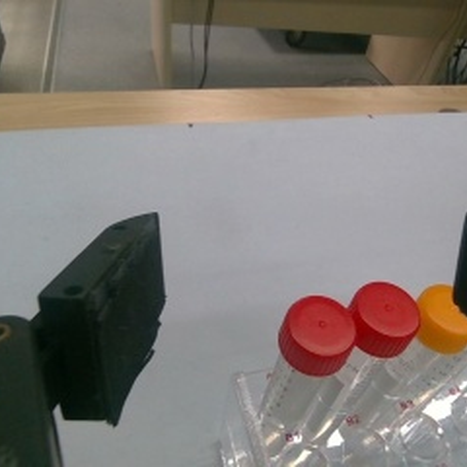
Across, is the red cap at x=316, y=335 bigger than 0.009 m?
Yes.
